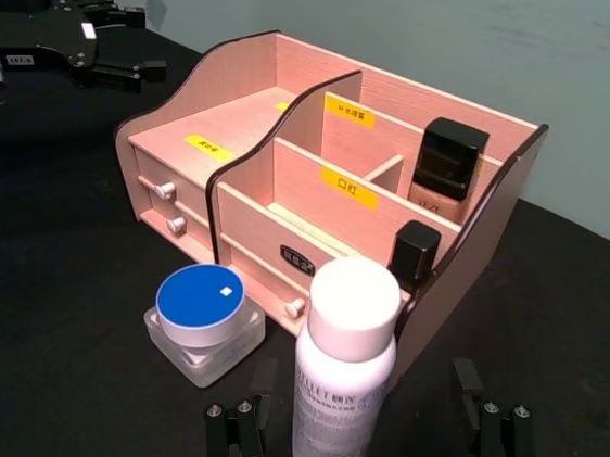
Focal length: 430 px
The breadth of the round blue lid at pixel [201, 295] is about 5.3cm.
